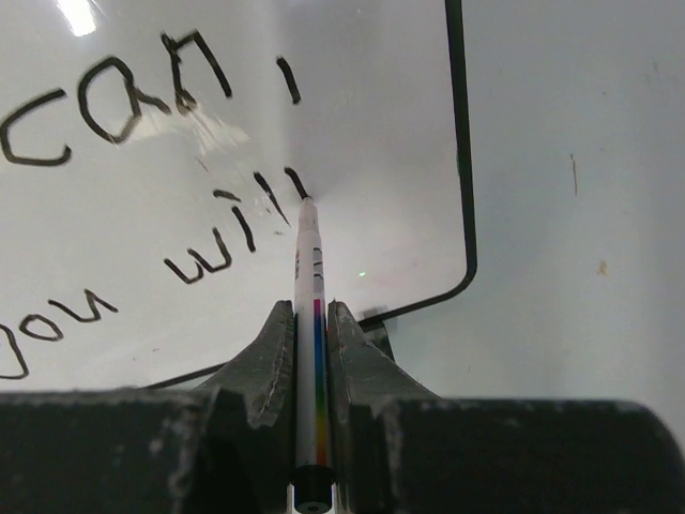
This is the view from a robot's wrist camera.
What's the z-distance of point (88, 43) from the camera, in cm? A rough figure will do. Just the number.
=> 14
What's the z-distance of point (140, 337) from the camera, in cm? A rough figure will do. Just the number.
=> 24
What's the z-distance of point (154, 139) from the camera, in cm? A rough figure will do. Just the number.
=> 17
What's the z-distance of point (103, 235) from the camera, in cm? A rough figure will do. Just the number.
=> 19
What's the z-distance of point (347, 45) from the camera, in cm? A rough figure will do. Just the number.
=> 16
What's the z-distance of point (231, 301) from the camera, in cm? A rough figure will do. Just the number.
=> 23
